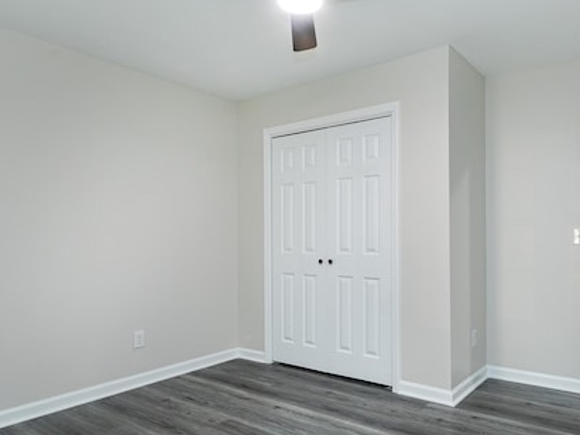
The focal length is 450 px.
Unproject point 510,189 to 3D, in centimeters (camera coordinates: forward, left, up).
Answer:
(332, -173, 22)

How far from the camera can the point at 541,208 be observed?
3.17 metres

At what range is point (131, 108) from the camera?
367cm

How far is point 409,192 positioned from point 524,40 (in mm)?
1251

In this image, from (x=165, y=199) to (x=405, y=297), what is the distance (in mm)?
2095

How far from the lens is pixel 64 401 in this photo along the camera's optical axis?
320cm

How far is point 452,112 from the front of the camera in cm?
300

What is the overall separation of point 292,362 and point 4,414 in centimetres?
200

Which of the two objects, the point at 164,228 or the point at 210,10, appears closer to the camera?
the point at 210,10

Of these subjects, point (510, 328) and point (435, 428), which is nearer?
point (435, 428)

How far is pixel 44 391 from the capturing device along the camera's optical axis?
313cm

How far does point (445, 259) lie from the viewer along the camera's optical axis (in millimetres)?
2930

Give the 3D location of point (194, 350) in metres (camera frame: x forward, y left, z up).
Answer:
(4.01, 0.81, -1.16)

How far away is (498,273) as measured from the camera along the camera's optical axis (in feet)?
11.0

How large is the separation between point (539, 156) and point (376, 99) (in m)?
1.32

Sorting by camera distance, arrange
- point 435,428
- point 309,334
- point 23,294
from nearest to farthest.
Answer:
point 435,428 → point 23,294 → point 309,334

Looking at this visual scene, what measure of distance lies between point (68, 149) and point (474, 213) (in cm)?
293

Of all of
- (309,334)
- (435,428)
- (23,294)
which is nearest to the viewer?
(435,428)

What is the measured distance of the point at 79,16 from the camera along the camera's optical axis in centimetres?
288

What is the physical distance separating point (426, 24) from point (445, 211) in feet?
3.89

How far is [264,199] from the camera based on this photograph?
13.7 ft

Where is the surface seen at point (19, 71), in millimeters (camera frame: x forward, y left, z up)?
(3127, 1675, 914)

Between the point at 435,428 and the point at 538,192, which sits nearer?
the point at 435,428
